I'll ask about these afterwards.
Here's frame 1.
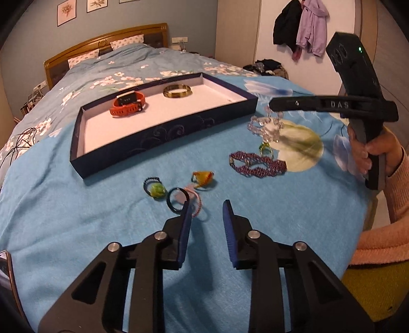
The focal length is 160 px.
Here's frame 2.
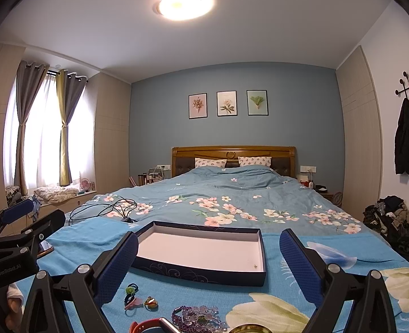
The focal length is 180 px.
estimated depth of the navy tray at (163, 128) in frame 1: 0.182 meters
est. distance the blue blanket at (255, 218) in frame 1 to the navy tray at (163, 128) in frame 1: 0.143 meters
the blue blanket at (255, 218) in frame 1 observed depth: 0.134 meters
